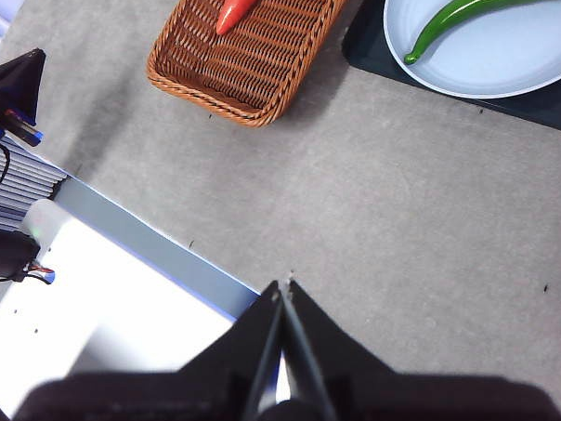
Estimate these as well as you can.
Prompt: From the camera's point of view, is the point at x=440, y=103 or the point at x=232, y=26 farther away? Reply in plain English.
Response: Of the point at x=232, y=26 and the point at x=440, y=103, the more distant from the viewpoint is the point at x=232, y=26.

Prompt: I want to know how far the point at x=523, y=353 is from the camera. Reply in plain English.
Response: The depth of the point at x=523, y=353 is 33.1 centimeters.

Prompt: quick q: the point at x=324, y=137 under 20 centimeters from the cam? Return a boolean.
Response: False

